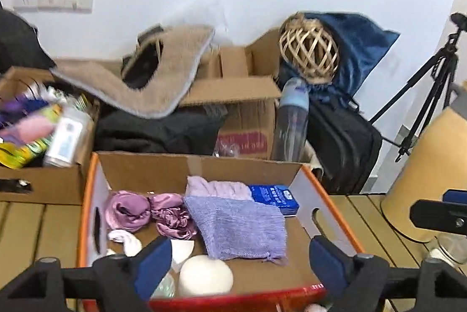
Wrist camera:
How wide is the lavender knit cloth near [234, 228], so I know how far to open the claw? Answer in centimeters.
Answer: The lavender knit cloth near [234, 228] is roughly 7.5 cm across.
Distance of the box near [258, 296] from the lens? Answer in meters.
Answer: Looking through the camera, the box near [258, 296] is about 0.288 m away.
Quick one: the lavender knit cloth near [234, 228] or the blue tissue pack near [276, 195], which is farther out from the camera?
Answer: Between the blue tissue pack near [276, 195] and the lavender knit cloth near [234, 228], the more distant from the lens is the blue tissue pack.
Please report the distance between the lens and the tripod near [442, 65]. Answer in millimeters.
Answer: In this image, the depth of the tripod near [442, 65] is roughly 882 mm.
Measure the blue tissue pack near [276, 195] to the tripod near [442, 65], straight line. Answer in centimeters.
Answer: From the blue tissue pack near [276, 195] to the tripod near [442, 65] it is 84.5 cm.
